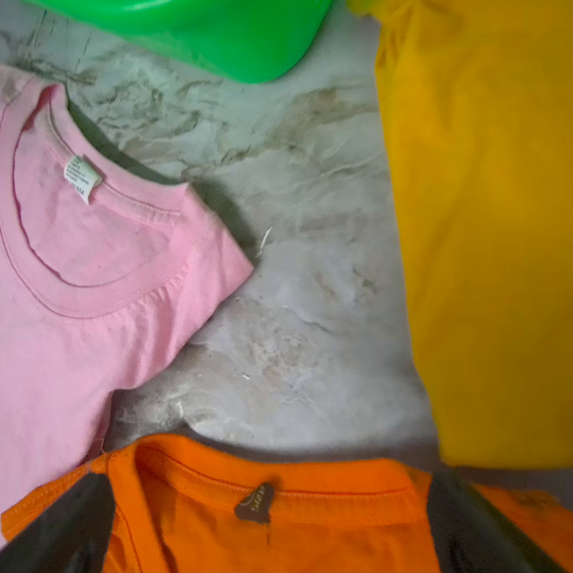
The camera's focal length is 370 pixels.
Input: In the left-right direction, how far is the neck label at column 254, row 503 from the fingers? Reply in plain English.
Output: Maybe 9 mm to the left.
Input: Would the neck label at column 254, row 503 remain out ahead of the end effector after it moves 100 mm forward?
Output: No
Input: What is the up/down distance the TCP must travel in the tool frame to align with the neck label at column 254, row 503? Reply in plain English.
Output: You need 70 mm down.
